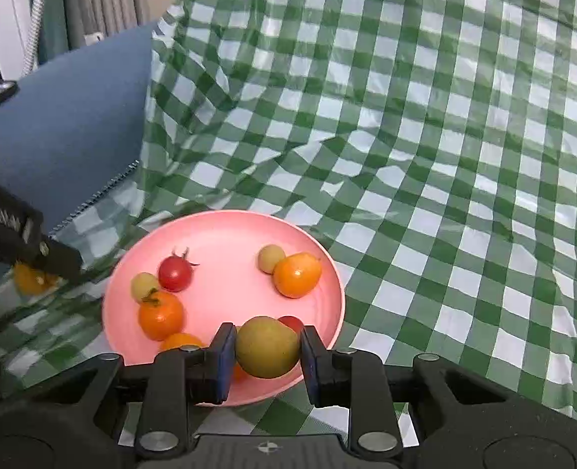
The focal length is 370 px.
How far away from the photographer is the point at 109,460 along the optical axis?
1.83 inches

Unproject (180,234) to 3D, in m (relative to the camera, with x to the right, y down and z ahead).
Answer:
(-0.103, -0.001, 0.347)

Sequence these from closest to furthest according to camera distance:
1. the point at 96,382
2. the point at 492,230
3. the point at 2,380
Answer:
the point at 96,382 < the point at 2,380 < the point at 492,230

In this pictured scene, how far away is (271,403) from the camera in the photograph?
9.88 inches

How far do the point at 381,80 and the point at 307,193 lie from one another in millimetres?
229

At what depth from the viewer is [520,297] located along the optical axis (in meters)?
0.320

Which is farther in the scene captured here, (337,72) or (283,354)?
(337,72)

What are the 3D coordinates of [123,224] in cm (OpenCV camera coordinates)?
(-16.5, -1.1, 34.7)

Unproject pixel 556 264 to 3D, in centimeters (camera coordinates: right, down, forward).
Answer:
(30.8, 3.1, 34.3)

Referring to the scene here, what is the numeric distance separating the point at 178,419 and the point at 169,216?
0.320 metres

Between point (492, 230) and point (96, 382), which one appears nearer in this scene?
point (96, 382)

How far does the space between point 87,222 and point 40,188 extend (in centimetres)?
6.7

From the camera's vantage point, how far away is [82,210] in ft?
1.162

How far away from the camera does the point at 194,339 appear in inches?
9.88

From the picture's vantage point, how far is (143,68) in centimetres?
39.3

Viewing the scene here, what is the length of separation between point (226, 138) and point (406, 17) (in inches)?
12.83

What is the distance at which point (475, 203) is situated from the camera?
416 mm

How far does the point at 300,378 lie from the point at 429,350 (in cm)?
11.8

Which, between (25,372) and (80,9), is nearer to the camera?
(25,372)

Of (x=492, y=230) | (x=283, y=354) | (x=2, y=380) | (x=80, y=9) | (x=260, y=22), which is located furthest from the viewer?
(x=80, y=9)

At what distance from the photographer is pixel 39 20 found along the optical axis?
53.4cm

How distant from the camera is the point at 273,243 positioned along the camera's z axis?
0.354 meters

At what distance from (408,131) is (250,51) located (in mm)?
262
